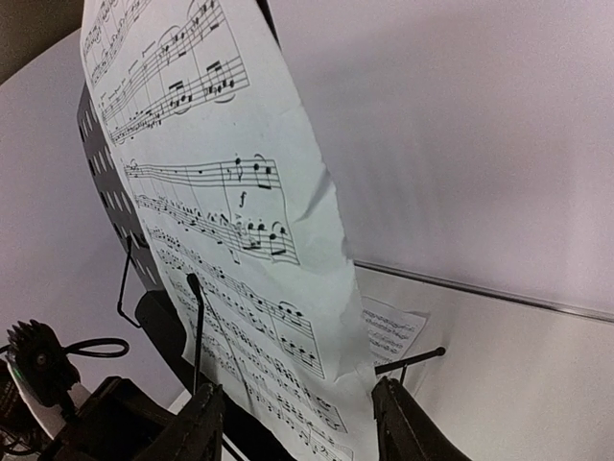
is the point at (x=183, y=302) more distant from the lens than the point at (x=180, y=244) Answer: Yes
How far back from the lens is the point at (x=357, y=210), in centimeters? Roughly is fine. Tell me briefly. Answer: Along the camera's viewing axis, the point at (x=357, y=210) is 79 cm out.
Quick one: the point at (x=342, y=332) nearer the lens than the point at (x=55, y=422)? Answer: Yes
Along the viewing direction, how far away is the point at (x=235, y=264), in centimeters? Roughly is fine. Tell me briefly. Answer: The z-distance from the camera to the point at (x=235, y=264) is 12 cm.
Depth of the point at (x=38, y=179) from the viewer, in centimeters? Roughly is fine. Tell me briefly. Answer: The estimated depth of the point at (x=38, y=179) from the camera is 60 cm.
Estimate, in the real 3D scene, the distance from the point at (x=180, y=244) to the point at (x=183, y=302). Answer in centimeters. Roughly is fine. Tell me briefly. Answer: As the crow flies, the point at (x=180, y=244) to the point at (x=183, y=302) is 7 cm.
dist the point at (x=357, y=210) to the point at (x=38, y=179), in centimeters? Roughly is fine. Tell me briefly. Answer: The Euclidean distance from the point at (x=357, y=210) to the point at (x=38, y=179) measures 78 cm.
